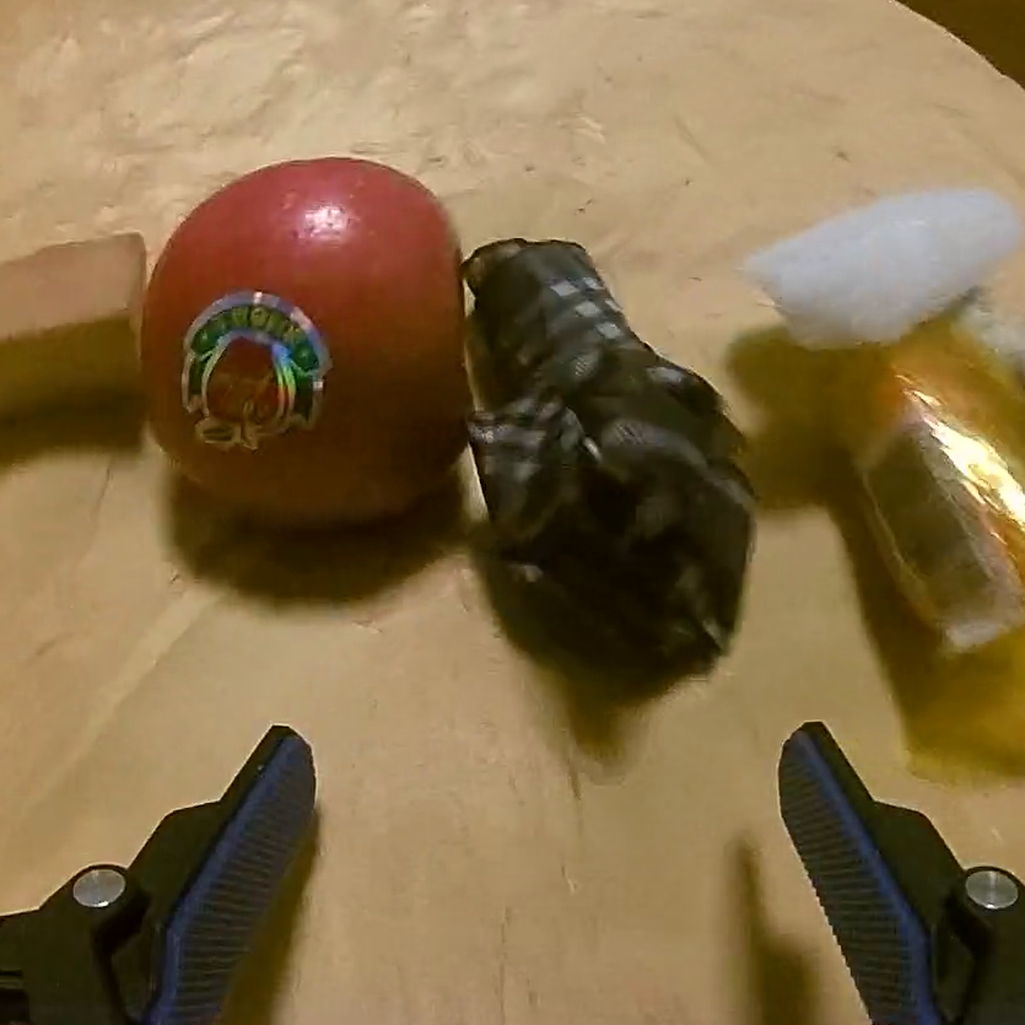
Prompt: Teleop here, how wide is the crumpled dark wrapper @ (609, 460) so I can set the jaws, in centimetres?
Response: around 5.2 centimetres

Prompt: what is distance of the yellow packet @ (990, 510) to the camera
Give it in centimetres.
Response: around 14.4 centimetres

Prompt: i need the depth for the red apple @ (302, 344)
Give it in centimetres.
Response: around 13.1 centimetres

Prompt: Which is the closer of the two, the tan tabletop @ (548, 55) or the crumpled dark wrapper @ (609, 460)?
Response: the crumpled dark wrapper

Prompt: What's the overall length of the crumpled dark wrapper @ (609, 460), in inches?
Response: around 4.0 inches

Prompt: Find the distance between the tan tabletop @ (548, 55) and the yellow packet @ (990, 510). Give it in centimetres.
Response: around 34.2 centimetres

